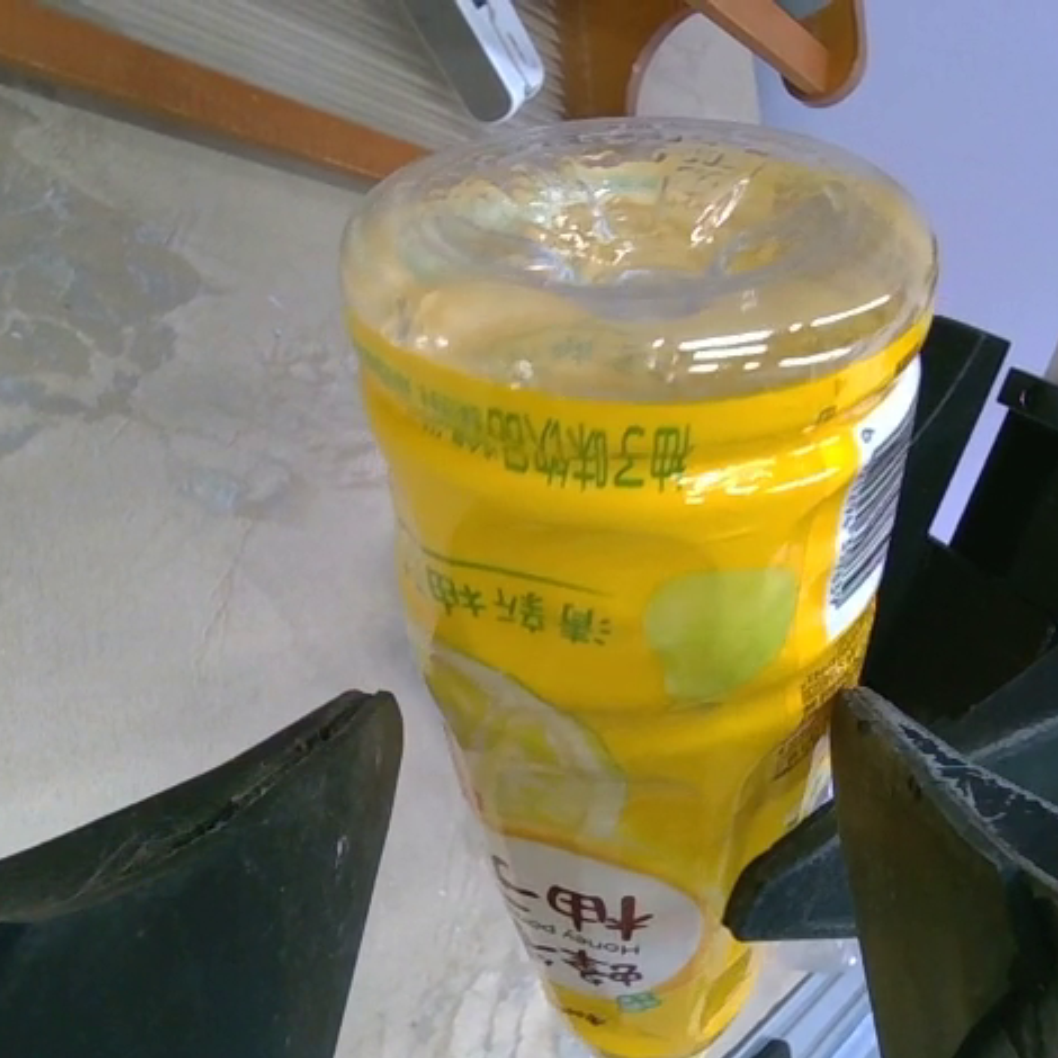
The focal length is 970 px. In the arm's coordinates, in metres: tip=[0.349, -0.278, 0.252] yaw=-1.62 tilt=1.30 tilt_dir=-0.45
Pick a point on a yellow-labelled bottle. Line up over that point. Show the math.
Yellow-labelled bottle: pixel (635, 287)
Where the gripper would land: (611, 707)
Gap right in the image ≈ -0.044 m (as if seen from straight overhead; perspective puts the point's pixel right of the landing spot)
Gap up in the image ≈ 0.039 m
Image right, in the arm's axes = (cos(yaw), sin(yaw)) = (cos(-1.62), sin(-1.62)) = (-0.049, -0.999)
Image up, in the arm's axes = (-sin(yaw), cos(yaw)) = (0.999, -0.049)
Move = gap right × image right + gap up × image up = -0.044 × (-0.049, -0.999) + 0.039 × (0.999, -0.049) = (0.041, 0.042) m
Goal = tip + move = (0.349, -0.278) + (0.041, 0.042) = (0.390, -0.236) m
Distance to move = √(0.041² + 0.042²) = 0.059 m
Lined up already (within 0.02 m)? 0.059 ≥ 0.02, so no
